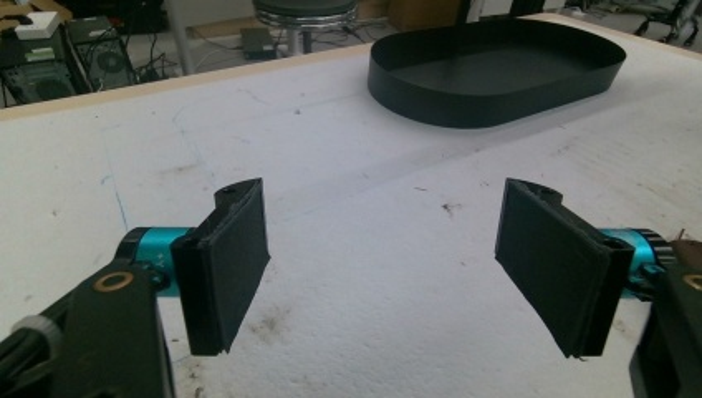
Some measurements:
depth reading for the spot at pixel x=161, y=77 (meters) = 1.803
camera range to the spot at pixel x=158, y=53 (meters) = 1.889
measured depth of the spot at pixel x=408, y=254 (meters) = 0.198
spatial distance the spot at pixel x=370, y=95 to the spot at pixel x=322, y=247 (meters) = 0.193
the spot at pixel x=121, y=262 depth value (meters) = 0.074
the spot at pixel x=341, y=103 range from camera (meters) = 0.326
